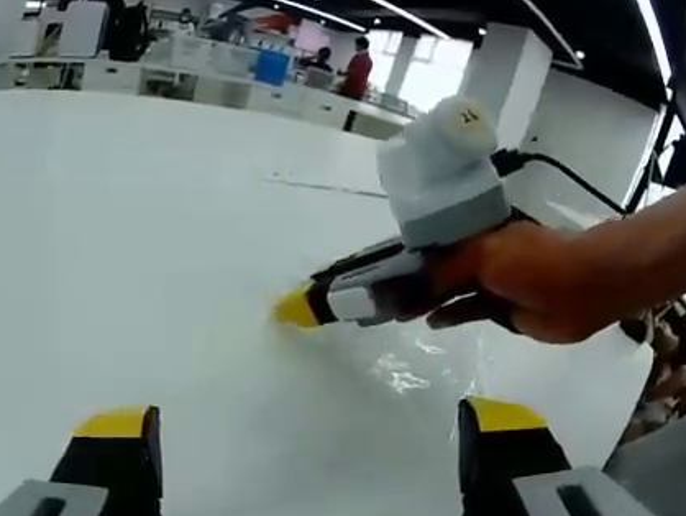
The distance separating the surface at x=550, y=393 and the surface at x=406, y=74 is roughly 654.7 cm.
The distance separating the table at x=18, y=247 and the surface at x=338, y=104 is roughly 269.6 cm.
The distance separating the surface at x=61, y=349 and the surface at x=489, y=74 is roughly 532.1 cm.
